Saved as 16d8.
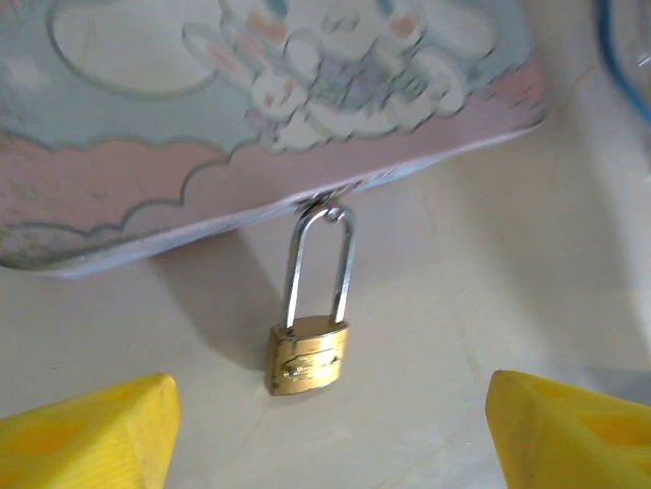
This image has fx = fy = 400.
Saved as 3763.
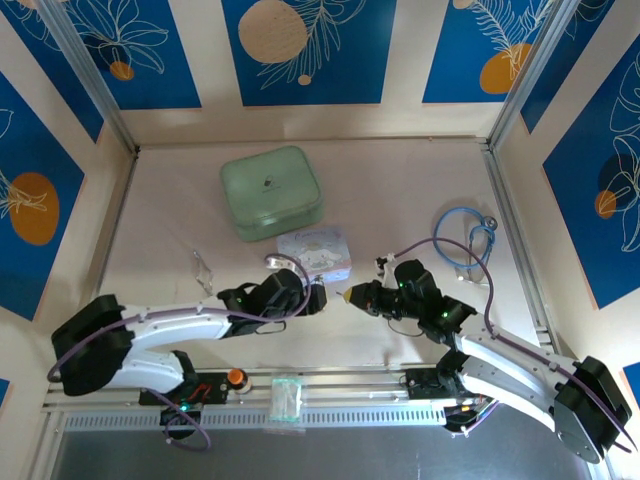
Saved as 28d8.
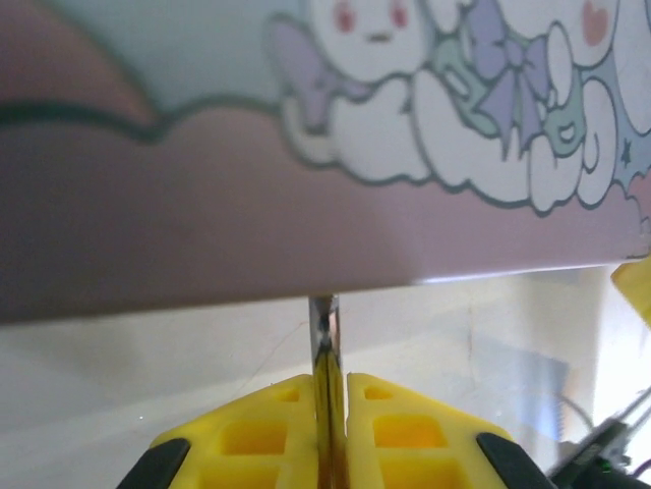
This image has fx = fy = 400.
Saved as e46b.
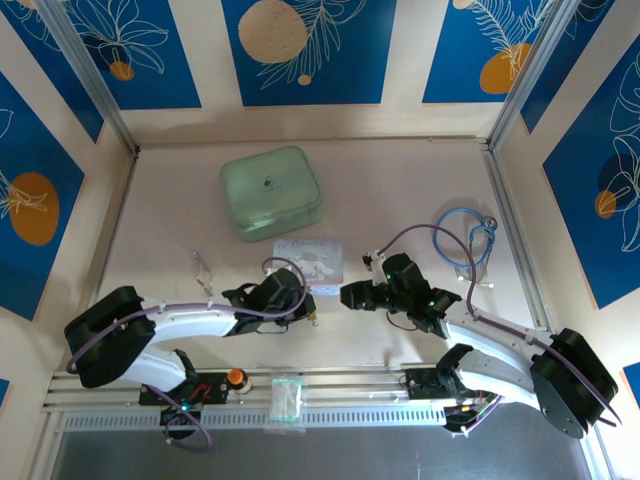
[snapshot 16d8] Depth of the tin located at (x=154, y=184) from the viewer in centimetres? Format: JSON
{"result_cm": 7.5}

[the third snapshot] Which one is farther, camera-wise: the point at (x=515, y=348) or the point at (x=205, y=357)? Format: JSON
{"result": "point at (x=515, y=348)"}

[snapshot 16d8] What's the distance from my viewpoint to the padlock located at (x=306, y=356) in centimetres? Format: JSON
{"result_cm": 14.4}

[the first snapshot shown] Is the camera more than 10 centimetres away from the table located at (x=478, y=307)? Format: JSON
{"result": true}

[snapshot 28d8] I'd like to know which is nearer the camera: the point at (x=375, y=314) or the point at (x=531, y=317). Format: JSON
{"result": "point at (x=375, y=314)"}

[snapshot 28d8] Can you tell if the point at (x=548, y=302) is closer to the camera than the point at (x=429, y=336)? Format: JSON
{"result": false}

